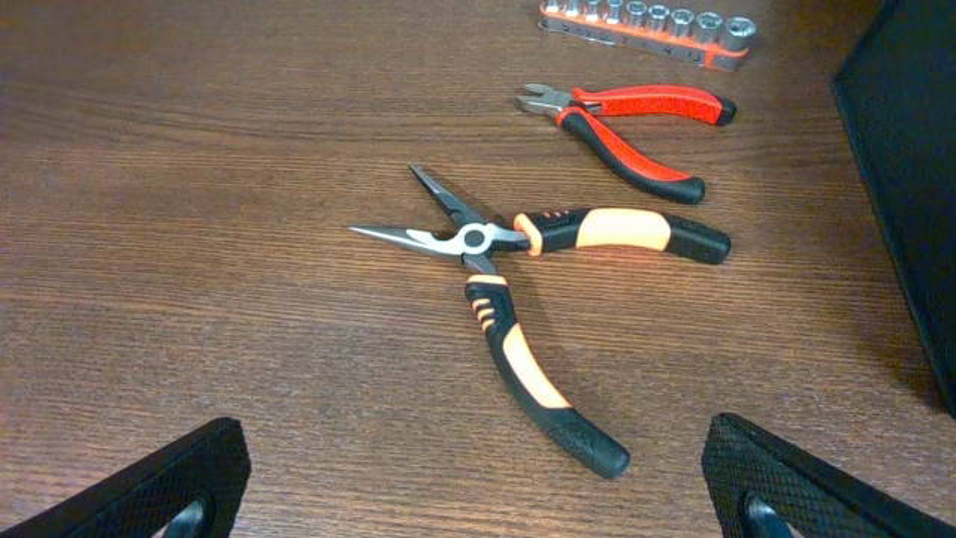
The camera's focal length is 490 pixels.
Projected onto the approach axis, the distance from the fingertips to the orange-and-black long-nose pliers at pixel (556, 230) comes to 0.125 metres.
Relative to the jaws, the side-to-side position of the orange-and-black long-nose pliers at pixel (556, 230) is 0.034 metres right.
